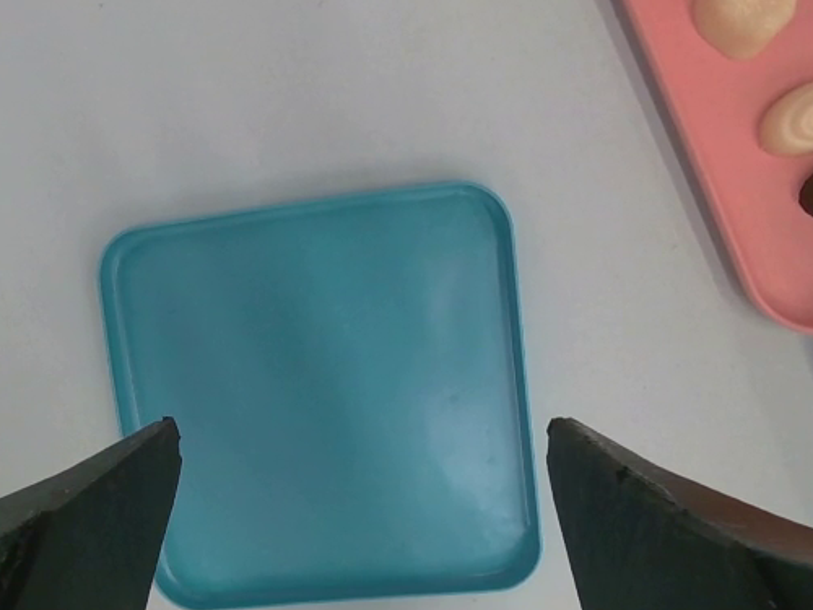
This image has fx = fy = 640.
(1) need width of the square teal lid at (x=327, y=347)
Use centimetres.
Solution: Around 19.3 centimetres.
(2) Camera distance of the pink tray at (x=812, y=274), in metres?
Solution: Around 0.268 metres.
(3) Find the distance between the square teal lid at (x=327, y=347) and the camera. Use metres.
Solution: Around 0.295 metres.
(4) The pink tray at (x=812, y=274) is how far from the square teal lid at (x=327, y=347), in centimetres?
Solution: Around 21.2 centimetres.
